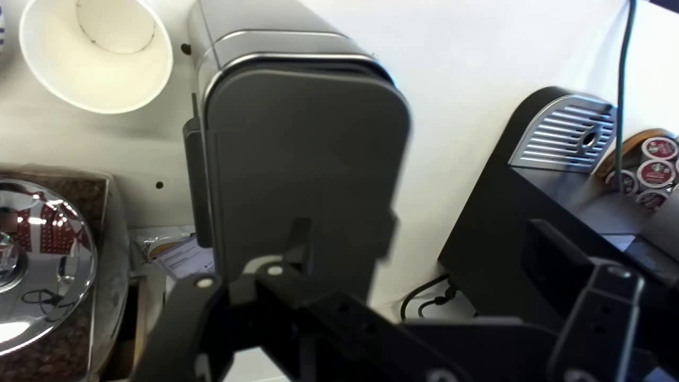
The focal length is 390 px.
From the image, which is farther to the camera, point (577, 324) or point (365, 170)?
point (365, 170)

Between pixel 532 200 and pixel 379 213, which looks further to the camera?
pixel 532 200

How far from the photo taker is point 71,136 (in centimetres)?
39.2

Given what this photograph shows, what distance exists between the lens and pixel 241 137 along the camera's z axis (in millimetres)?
223

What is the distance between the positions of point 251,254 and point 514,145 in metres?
0.456

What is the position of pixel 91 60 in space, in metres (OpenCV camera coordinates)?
(-0.211, -0.112, 0.328)

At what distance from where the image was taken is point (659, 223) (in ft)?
1.674

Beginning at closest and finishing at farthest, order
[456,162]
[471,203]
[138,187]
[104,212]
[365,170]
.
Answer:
1. [365,170]
2. [104,212]
3. [138,187]
4. [456,162]
5. [471,203]

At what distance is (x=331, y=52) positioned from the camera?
219 millimetres

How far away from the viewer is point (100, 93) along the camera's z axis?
11.70 inches

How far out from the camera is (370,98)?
9.30 inches

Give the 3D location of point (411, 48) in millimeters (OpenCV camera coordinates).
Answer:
(82, -173, 465)

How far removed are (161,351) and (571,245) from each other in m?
0.127

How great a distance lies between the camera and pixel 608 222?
1.681 ft

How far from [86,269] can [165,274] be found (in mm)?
216

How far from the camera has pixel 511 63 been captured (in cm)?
52.7

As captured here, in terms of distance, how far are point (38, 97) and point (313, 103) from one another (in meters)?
0.302
